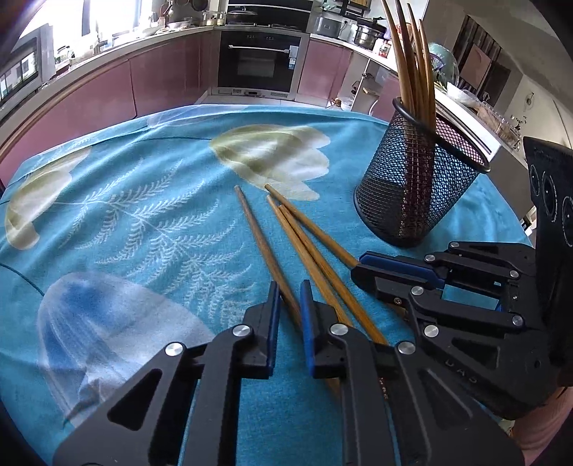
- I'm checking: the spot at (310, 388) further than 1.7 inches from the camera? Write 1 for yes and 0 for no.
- 1
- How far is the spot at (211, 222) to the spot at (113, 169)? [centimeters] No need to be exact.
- 13 centimeters
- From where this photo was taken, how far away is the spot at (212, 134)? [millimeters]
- 208 millimeters
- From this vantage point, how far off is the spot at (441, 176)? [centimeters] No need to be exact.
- 11 centimeters
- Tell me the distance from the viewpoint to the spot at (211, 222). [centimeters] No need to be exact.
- 15 centimeters
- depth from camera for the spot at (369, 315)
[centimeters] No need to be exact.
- 13 centimeters
